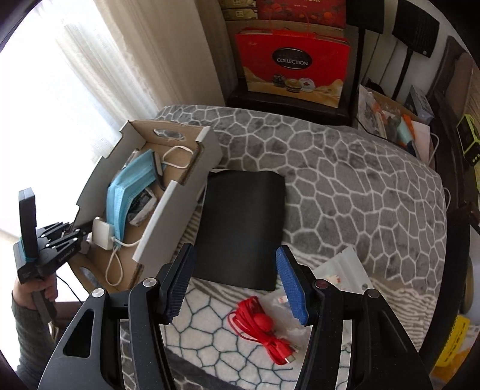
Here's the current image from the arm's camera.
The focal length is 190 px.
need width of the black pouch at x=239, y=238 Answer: approximately 10.0 centimeters
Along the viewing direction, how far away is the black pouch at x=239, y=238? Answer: approximately 21.0 centimeters
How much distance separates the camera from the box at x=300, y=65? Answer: approximately 41.5 centimeters
